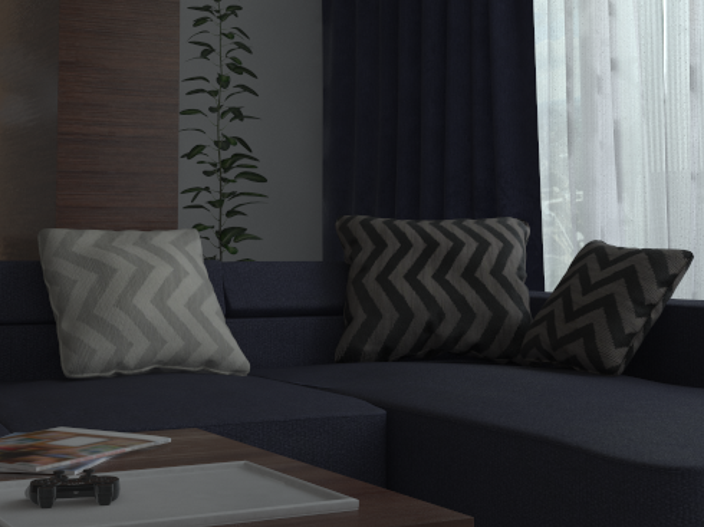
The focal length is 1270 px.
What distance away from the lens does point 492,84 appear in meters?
4.85

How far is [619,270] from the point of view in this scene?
3.34m

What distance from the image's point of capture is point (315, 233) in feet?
19.9

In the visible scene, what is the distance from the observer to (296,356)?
3.69m

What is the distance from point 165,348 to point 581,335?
1.05 metres

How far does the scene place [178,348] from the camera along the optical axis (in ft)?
10.6

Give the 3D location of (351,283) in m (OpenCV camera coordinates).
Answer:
(0.00, 0.06, 3.75)

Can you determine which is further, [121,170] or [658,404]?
[121,170]

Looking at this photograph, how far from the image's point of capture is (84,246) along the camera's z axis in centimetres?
330

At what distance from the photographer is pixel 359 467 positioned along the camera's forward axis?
278cm

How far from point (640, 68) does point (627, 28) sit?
0.55 feet

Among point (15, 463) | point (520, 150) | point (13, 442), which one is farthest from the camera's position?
point (520, 150)

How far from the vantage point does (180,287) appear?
3.30 metres

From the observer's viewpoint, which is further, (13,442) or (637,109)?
(637,109)

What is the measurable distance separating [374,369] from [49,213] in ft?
5.28

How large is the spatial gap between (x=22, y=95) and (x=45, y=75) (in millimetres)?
303

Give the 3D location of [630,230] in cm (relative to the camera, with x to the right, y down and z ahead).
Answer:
(94, -12, 433)

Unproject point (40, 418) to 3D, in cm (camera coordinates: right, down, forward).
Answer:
(-62, 31, 257)

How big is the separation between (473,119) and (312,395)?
229cm

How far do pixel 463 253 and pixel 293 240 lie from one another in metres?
2.35

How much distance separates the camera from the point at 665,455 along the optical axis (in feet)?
7.32

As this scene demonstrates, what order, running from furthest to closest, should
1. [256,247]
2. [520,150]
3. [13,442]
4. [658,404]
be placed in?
[256,247]
[520,150]
[658,404]
[13,442]

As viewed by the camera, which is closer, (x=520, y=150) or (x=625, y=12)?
(x=625, y=12)
